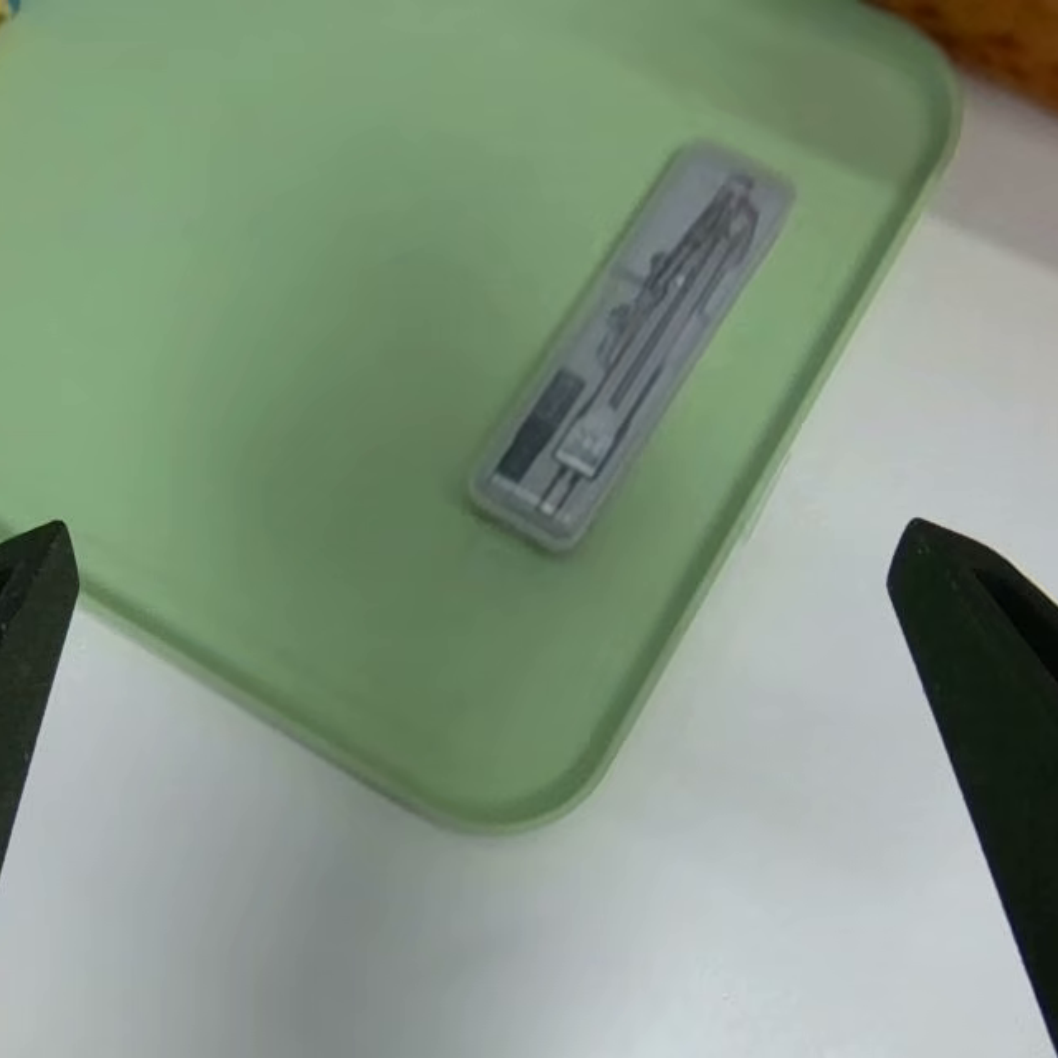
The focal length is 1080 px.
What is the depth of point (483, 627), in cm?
30.9
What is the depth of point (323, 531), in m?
0.318
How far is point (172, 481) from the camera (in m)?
0.326
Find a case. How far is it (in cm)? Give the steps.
Position in the image: (637, 346)
Endpoints: (509, 530), (749, 159)
Apparent span = √((749 − 509)² + (530 − 159)²) = 442 px
True span ≈ 13.6 cm
Depth = focal length × true span ÷ apparent span = 1080 × 13.6 ÷ 442 = 33.2 cm
